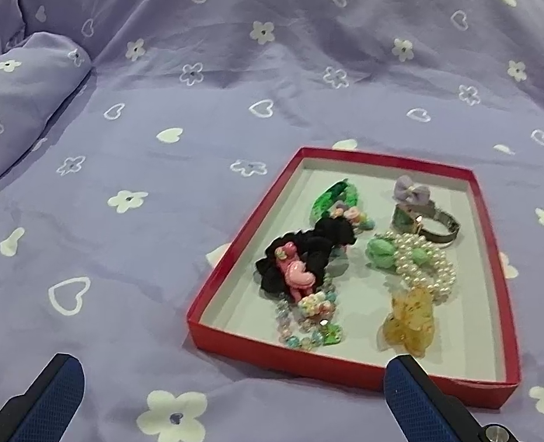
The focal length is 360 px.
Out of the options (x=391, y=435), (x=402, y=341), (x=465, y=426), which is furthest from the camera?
(x=402, y=341)

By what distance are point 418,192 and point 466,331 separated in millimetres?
166

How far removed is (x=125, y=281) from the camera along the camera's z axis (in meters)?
0.272

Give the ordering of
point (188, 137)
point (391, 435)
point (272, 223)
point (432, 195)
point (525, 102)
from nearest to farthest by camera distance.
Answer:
point (391, 435) → point (272, 223) → point (432, 195) → point (188, 137) → point (525, 102)

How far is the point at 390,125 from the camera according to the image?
1.625 feet

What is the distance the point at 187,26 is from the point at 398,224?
48.5 centimetres

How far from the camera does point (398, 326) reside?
8.45 inches

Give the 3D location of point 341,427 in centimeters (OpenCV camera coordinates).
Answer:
(4.1, 11.1, 17.1)

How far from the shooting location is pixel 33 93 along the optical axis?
18.53 inches

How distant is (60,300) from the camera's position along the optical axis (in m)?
0.246

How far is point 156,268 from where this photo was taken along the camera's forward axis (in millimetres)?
286

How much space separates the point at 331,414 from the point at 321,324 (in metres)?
0.066

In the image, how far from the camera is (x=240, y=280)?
0.914 ft

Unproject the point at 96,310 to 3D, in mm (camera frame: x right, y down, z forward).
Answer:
(-132, 66, 242)

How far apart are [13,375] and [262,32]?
1.897 ft

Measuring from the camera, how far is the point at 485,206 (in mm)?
308

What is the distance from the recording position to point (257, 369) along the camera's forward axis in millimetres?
210

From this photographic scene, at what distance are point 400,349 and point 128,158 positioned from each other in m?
0.389

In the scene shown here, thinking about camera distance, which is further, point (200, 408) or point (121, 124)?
point (121, 124)

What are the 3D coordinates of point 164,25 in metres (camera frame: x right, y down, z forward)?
(-0.180, -0.355, 0.559)

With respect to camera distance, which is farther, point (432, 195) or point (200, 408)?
point (432, 195)

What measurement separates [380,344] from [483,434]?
0.163 m
